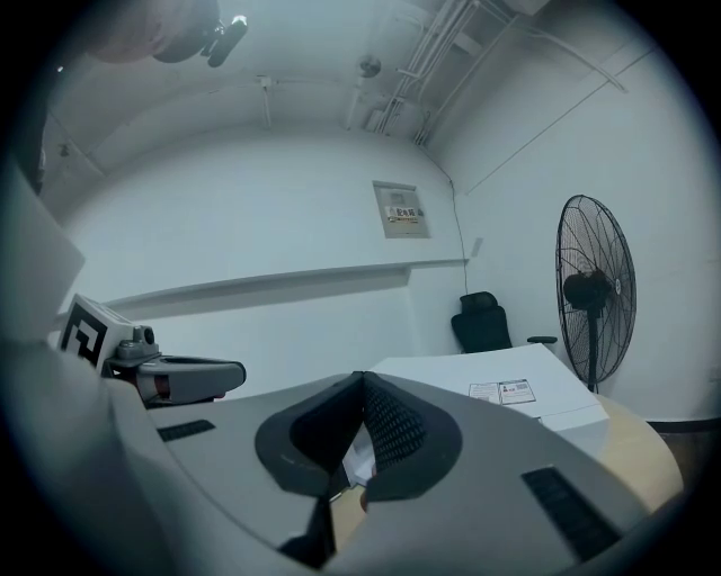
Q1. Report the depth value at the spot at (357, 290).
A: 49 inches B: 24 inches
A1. A

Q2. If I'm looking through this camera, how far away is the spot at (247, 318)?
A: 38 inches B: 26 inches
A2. A

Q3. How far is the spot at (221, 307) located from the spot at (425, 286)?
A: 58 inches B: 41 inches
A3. A

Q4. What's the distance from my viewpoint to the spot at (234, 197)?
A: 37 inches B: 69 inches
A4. A

